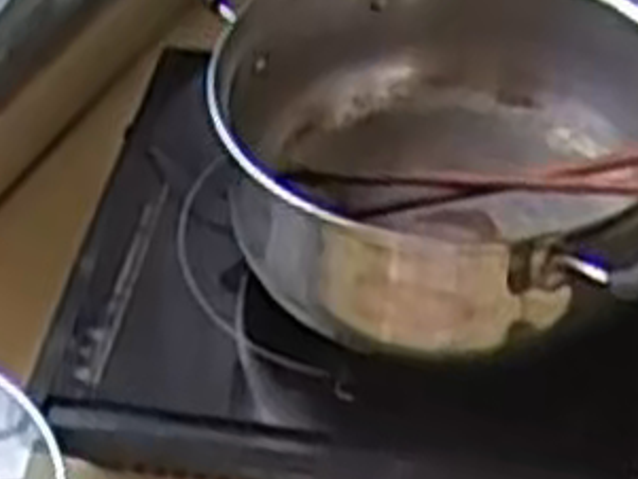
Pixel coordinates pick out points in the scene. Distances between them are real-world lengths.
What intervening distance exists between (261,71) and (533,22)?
0.137 meters

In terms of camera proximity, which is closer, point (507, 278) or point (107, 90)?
point (507, 278)

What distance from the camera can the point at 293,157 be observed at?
32.41 inches

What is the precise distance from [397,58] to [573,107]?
9.1 centimetres

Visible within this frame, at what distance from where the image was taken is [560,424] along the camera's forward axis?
70.8cm

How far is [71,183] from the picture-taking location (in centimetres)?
95.6

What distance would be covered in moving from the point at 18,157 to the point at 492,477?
1.350 ft

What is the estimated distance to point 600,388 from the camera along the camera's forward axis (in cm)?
71.4

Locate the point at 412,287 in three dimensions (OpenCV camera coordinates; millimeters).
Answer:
(38, 20, 687)

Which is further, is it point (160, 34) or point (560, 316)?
point (160, 34)

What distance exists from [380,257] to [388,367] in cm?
6.5

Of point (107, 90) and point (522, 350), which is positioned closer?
point (522, 350)

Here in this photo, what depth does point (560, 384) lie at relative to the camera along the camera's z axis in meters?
0.711

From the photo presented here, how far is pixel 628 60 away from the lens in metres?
0.808

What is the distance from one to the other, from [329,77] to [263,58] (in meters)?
0.046

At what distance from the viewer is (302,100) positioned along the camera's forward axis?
821 millimetres

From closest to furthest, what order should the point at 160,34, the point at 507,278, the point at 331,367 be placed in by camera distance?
the point at 507,278 < the point at 331,367 < the point at 160,34

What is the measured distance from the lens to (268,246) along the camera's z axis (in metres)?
0.725

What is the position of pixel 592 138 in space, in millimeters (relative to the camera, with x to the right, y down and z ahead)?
(135, -50, 835)

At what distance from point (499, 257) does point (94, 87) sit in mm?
398

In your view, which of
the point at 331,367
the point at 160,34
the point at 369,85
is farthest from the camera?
the point at 160,34

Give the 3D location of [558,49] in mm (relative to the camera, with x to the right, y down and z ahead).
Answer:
(117, -93, 824)

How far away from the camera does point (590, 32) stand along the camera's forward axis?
31.97 inches
